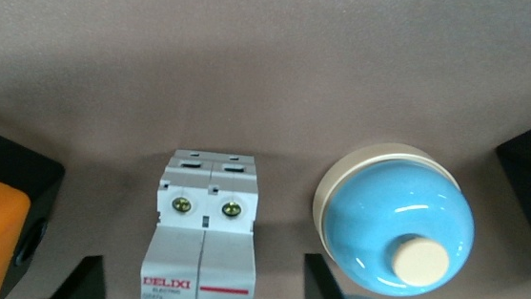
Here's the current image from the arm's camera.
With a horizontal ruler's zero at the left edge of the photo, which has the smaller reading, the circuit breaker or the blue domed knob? the circuit breaker
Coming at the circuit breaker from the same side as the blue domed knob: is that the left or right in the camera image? right
